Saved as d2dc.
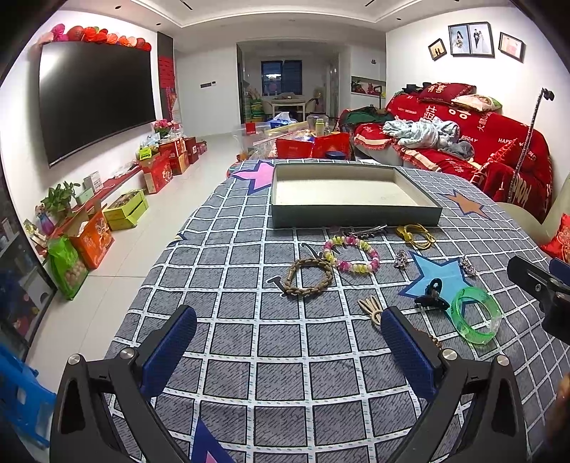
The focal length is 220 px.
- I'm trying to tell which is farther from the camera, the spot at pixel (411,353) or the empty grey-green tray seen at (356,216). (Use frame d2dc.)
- The empty grey-green tray seen at (356,216) is further away.
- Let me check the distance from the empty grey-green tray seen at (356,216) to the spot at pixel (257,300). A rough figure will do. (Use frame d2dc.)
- approx 191 millimeters
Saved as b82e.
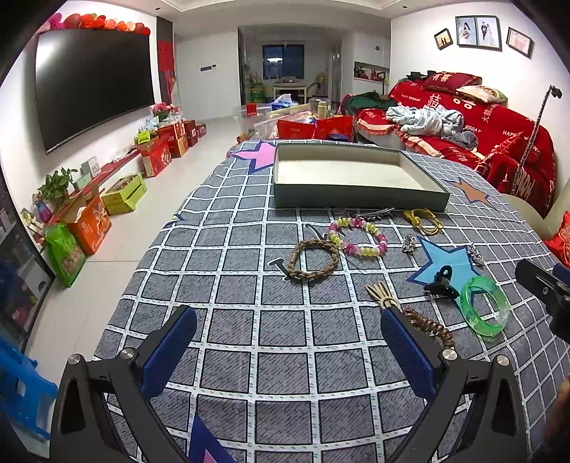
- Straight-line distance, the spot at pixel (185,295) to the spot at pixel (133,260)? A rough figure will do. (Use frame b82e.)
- Best guess: 1109 millimeters.
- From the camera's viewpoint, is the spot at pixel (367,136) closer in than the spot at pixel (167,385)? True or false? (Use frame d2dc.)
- False
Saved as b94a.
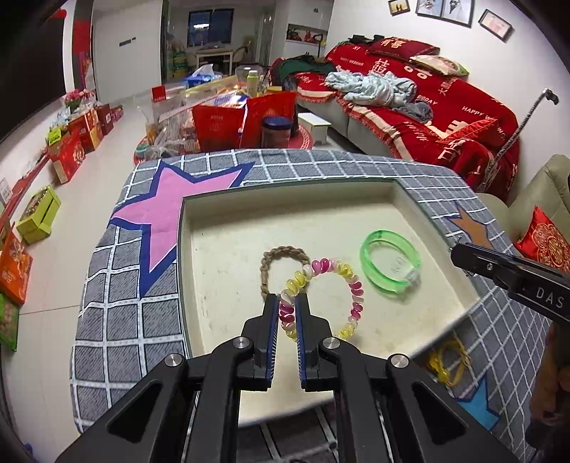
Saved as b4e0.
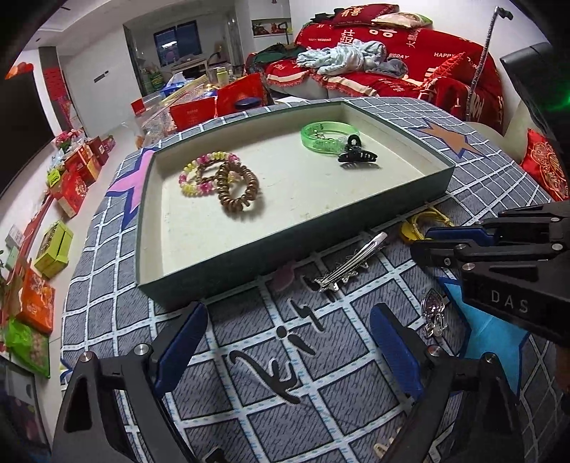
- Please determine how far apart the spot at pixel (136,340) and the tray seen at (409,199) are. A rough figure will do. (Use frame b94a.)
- ~361 millimeters
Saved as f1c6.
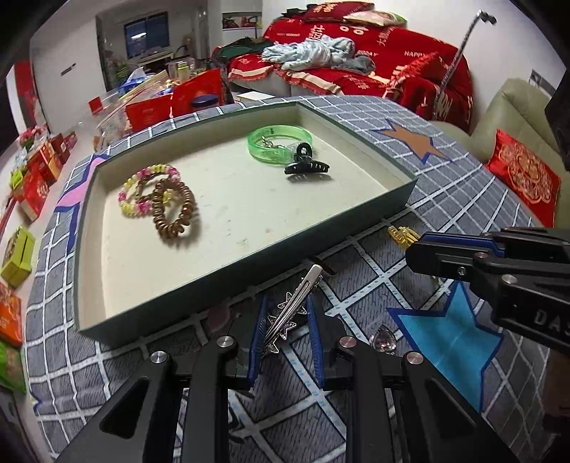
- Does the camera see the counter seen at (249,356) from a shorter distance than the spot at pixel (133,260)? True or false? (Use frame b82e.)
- True
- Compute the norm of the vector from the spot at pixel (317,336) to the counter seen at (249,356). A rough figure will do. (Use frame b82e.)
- About 55 millimeters.
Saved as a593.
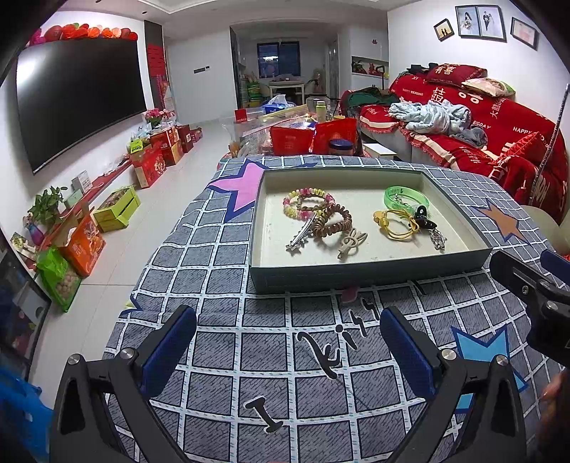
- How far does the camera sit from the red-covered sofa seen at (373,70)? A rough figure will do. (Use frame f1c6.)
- 1133 millimeters from the camera.
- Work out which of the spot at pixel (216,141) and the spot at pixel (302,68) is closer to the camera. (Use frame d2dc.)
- That would be the spot at pixel (216,141).
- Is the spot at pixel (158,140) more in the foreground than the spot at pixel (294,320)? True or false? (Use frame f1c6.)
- False
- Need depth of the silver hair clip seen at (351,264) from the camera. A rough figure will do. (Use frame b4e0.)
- It's about 143 millimeters away.
